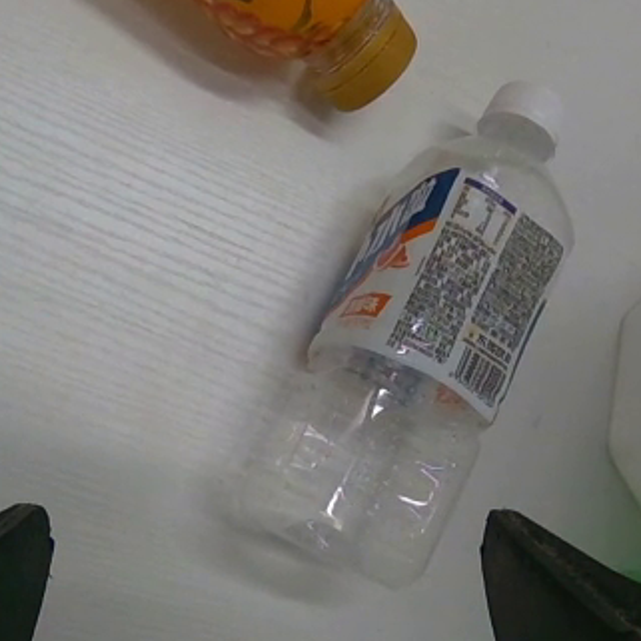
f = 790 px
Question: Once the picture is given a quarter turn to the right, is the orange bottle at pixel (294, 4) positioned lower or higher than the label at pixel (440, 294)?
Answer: higher

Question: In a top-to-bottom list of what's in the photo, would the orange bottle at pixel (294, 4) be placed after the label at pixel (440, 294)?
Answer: no

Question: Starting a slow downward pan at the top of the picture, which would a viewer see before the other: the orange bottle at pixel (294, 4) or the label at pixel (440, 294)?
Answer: the orange bottle

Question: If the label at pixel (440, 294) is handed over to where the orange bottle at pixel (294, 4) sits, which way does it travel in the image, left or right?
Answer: left

